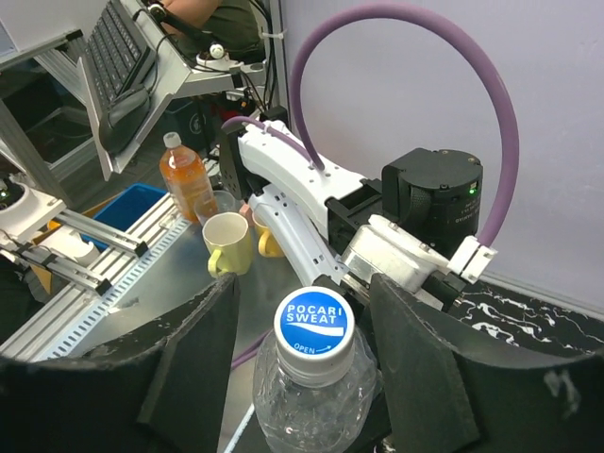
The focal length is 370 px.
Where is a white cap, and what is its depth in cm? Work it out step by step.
Location: (313, 318)
Endpoints: (314, 287), (314, 386)
Size in pixels = 386 - 287 = 99 px
Physical size ≈ 3.6 cm
Distance = focal length * physical size / size in pixels = 370 * 3.6 / 99 = 13.5 cm
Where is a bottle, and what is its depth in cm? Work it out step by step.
Location: (181, 165)
Endpoints: (166, 184), (205, 168)
Size in pixels = sqrt((205 - 166)^2 + (184 - 168)^2) = 42 px
Physical size ≈ 8.6 cm
Distance = focal length * physical size / size in pixels = 370 * 8.6 / 42 = 75.8 cm
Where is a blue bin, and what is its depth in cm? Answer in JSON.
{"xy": [120, 214], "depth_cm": 143.6}
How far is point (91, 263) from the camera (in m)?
0.79
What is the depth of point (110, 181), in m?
2.23
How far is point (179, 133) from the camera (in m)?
2.14
